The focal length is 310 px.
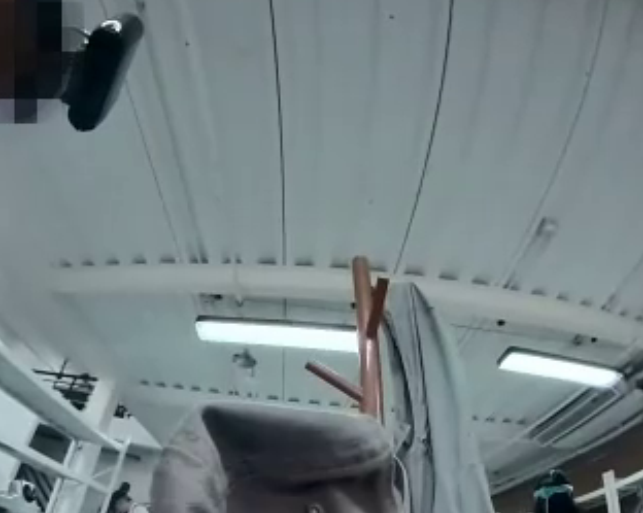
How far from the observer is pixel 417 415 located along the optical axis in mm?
389

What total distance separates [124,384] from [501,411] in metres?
4.39

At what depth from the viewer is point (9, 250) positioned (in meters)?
1.85

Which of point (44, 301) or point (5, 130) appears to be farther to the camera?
point (44, 301)

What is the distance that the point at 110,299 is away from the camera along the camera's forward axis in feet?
7.43

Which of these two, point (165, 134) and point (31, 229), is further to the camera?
point (31, 229)

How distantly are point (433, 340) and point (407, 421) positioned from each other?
13.5 cm

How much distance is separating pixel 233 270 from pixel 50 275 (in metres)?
1.61

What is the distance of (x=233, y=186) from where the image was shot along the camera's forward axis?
1.77 meters

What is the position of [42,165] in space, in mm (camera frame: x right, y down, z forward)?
(-1671, -730, 1549)

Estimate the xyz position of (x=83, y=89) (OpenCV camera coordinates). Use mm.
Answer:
(-169, -146, 201)

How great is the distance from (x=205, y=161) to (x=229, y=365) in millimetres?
1991

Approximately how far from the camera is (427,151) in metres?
1.66

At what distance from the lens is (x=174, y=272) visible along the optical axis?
202.1 centimetres

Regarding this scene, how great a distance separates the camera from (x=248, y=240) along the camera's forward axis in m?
1.99

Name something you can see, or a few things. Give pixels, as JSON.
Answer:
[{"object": "cap", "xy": [258, 466]}]

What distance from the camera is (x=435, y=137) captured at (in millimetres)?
1618

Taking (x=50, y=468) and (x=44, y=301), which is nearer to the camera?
(x=50, y=468)
